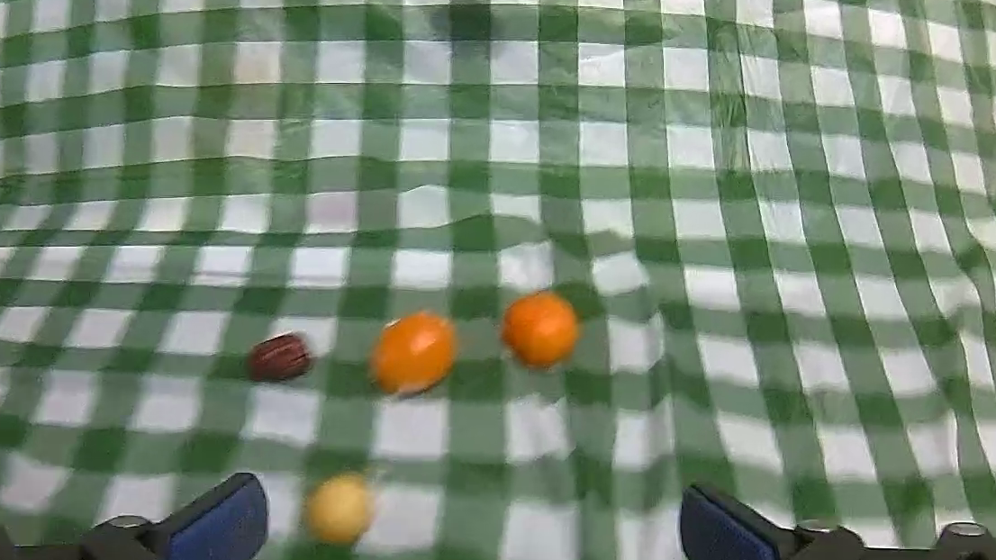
Between the wrinkled green checked tablecloth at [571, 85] and the pale yellow fruit at [339, 508], the distance is 0.32 m.
The z-distance from the camera to the wrinkled green checked tablecloth is 0.44 m.
In this photo, of the dark red-brown fruit at [280, 356] and the pale yellow fruit at [339, 508], the more distant one is the dark red-brown fruit.
Side to side, the width of the pale yellow fruit at [339, 508] is about 0.03 m.
